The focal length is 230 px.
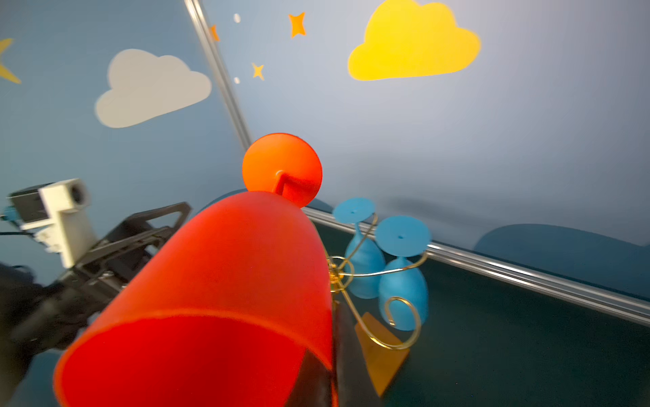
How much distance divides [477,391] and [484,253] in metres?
0.280

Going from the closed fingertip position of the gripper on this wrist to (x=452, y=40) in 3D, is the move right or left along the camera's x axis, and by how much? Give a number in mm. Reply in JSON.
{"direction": "right", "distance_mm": 220}

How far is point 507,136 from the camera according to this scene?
0.421 metres

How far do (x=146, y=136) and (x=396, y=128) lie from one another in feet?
2.307

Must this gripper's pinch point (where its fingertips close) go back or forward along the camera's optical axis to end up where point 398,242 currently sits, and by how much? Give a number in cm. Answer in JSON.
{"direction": "forward", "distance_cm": 23.0}

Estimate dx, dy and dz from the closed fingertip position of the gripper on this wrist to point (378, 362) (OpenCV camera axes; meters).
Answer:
(0.114, 0.294, 0.396)

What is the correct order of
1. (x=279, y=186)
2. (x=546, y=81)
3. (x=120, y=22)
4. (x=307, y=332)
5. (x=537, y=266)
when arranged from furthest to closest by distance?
(x=120, y=22) → (x=537, y=266) → (x=546, y=81) → (x=279, y=186) → (x=307, y=332)

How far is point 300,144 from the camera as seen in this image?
0.173m

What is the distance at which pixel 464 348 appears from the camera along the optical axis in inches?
19.52

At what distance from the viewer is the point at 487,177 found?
0.480 metres

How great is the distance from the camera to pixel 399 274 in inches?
14.49

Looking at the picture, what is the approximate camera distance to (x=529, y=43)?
0.344 m

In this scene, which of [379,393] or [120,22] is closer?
[379,393]

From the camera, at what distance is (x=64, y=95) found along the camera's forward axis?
52.7cm

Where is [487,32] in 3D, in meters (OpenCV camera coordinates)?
(0.260, -0.236, 0.366)

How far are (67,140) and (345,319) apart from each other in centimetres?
78.8

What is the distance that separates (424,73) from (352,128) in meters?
0.212

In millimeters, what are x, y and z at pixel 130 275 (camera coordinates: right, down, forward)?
(-228, 91, 264)

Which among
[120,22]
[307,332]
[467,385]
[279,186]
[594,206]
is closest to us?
[307,332]

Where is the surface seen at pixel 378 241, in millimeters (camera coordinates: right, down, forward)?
(78, 69, 335)

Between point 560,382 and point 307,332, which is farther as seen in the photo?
point 560,382

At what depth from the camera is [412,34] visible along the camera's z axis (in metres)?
0.425

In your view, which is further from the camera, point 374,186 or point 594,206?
point 374,186

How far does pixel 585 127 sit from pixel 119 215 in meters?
1.044

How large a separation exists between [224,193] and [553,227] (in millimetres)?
965

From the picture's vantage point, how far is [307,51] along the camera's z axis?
57.0 centimetres

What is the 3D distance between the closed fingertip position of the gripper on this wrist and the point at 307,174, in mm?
106
